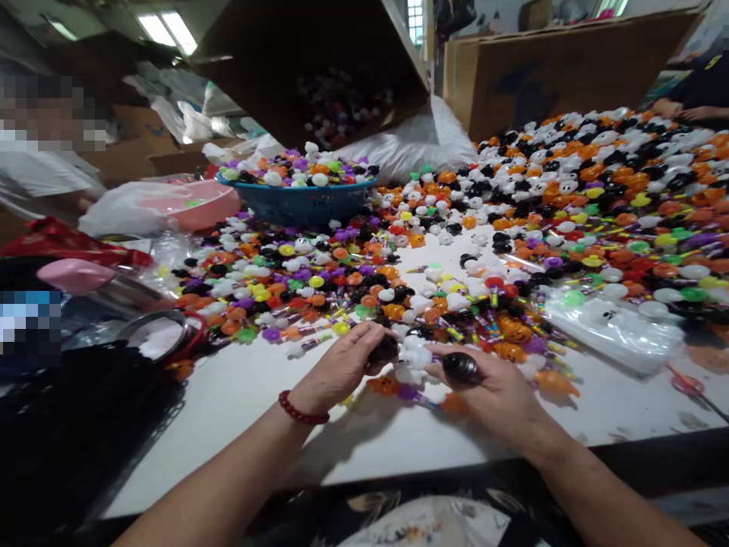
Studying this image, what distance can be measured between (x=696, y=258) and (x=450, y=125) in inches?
30.64

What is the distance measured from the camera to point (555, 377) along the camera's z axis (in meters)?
0.281

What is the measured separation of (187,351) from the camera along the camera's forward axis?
1.596ft

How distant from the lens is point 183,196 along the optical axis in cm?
84.2

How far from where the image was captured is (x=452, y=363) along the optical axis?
20.5 centimetres

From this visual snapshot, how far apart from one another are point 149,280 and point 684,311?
42.58 inches

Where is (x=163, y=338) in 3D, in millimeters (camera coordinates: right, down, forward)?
(-387, 169, 536)

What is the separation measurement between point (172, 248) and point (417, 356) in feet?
2.633

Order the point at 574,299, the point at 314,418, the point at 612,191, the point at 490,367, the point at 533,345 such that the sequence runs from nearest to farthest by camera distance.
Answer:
the point at 490,367 < the point at 314,418 < the point at 533,345 < the point at 574,299 < the point at 612,191

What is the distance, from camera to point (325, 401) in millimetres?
260

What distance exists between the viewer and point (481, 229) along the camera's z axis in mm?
641

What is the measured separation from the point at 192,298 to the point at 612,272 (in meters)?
0.833

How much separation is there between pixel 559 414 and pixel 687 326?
29.6 cm

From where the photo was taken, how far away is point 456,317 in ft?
1.241

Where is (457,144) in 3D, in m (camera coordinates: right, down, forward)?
(0.302, -0.547, 0.734)

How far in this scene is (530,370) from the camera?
1.017 feet

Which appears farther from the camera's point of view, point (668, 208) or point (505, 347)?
point (668, 208)

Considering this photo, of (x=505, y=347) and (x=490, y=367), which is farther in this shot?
(x=505, y=347)

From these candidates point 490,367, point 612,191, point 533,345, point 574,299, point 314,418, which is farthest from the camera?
point 612,191

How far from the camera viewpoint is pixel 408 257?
1.993ft

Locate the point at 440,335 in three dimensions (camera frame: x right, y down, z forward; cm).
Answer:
(13.0, 14.0, 38.9)

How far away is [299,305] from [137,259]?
1.485 feet

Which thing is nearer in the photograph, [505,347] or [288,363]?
[505,347]
